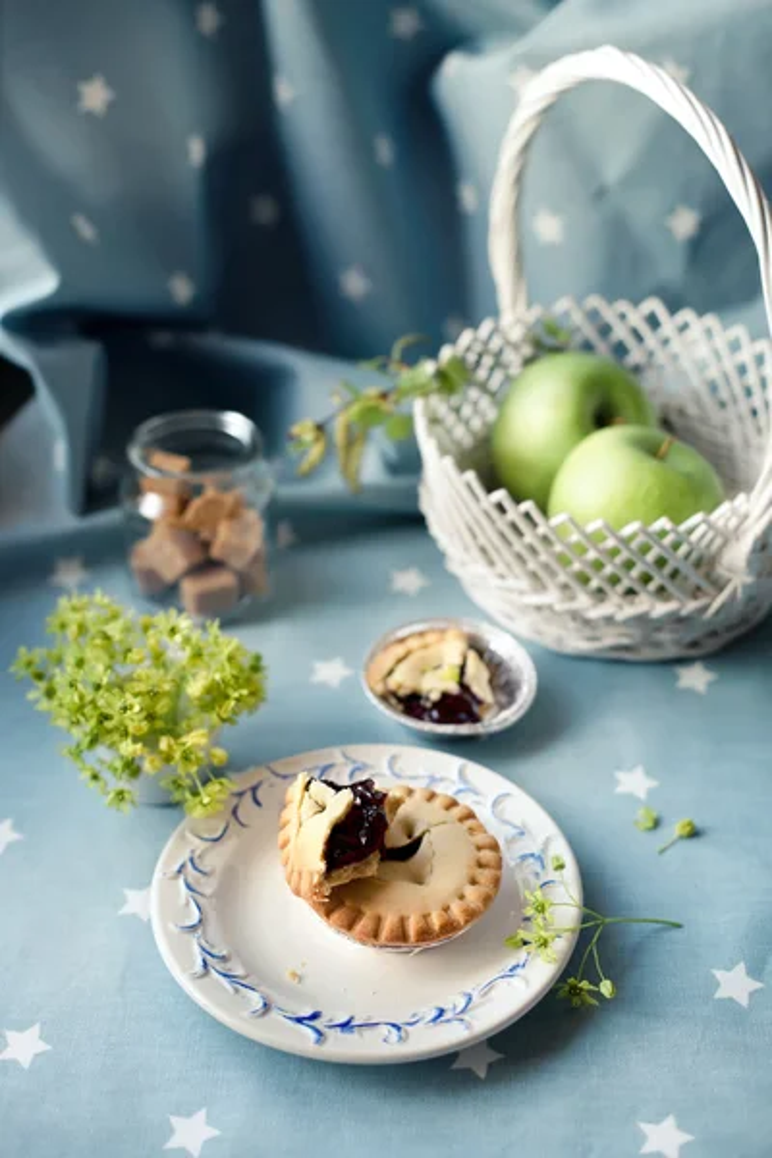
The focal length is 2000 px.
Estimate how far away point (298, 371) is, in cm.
107.6
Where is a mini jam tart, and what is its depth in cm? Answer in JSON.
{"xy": [402, 871], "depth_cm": 77.3}
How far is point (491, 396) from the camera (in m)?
1.00
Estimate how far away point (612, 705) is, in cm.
91.2
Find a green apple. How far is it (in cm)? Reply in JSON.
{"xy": [634, 479], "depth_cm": 89.1}
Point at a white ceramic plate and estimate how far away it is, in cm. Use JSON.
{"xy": [321, 965], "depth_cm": 77.5}
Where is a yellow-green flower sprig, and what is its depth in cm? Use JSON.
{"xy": [141, 697], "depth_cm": 80.9}
